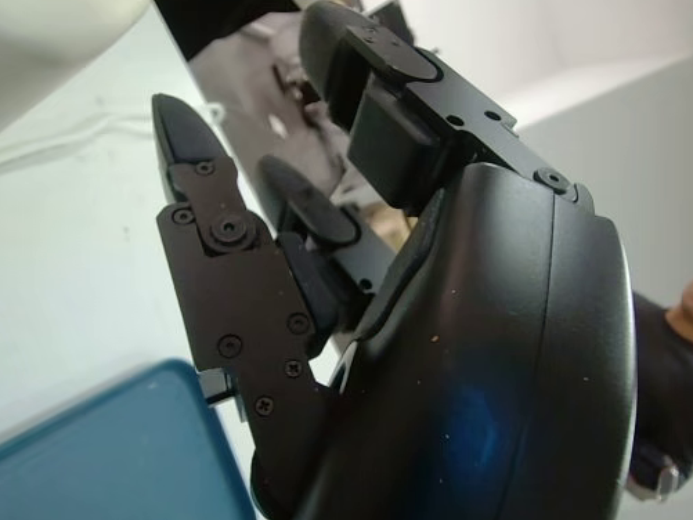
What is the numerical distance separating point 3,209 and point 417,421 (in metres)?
0.28

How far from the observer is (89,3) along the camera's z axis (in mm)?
104

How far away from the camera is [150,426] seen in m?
0.28

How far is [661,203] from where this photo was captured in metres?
2.43

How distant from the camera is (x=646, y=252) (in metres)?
2.53

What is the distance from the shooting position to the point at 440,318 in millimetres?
62

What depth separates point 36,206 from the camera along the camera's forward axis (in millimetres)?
258

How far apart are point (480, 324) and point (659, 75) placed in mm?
2874

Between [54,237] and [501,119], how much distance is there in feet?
0.92

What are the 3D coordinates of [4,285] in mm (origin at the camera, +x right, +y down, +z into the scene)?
(-189, 14, 224)

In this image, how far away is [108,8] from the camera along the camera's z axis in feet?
0.37

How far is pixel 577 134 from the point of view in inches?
90.93

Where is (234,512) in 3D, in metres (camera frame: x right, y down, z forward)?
(-0.086, 0.194, 0.317)

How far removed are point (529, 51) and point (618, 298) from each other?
3.41 metres

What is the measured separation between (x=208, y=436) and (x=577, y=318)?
31.9 centimetres

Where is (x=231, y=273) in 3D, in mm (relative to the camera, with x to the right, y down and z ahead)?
(-23, 3, 81)

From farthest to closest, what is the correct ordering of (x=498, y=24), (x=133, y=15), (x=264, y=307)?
(x=498, y=24) → (x=133, y=15) → (x=264, y=307)

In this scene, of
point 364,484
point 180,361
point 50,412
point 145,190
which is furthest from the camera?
point 145,190

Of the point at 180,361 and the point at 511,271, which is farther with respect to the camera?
the point at 180,361

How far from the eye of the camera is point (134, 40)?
0.42 meters

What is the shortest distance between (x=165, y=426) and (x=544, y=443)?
0.957 ft

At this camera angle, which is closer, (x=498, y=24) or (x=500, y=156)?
(x=500, y=156)

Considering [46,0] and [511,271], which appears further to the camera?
[46,0]
